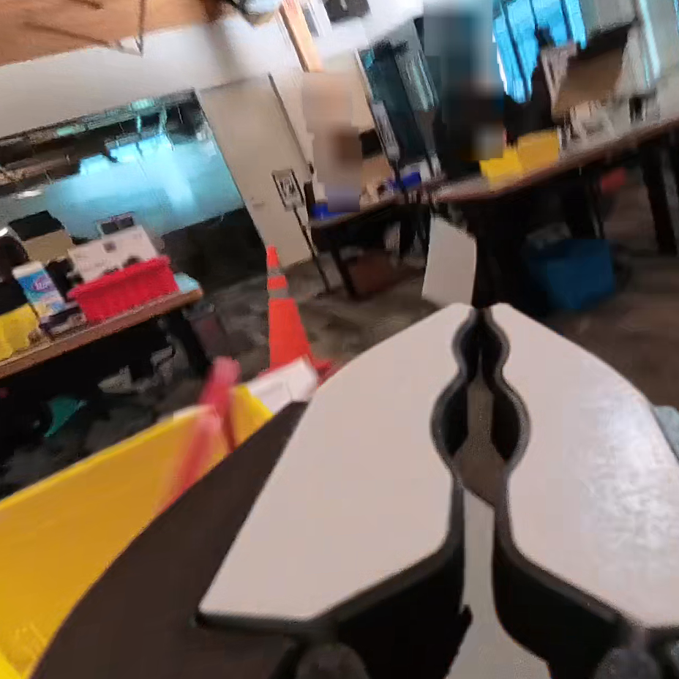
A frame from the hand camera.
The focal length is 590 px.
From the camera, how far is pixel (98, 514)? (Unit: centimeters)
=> Roughly 43.6 cm
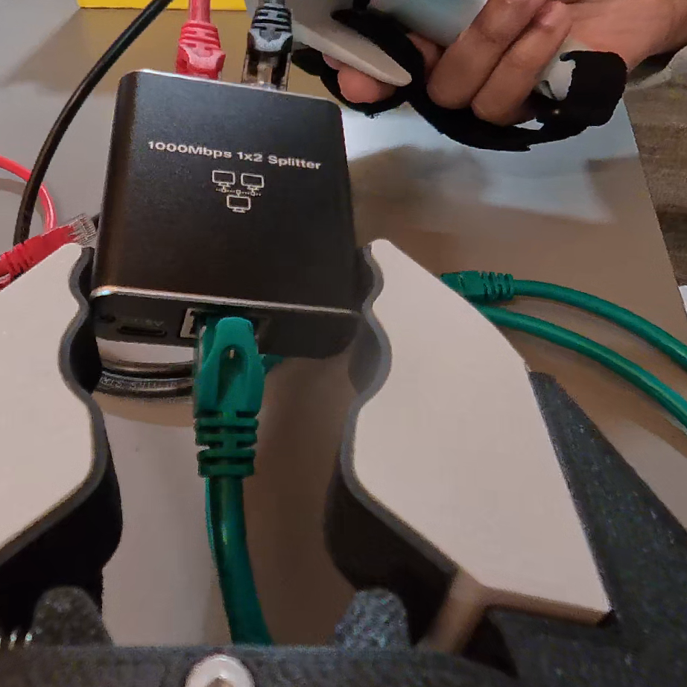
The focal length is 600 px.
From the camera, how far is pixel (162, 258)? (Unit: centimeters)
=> Roughly 10.6 cm
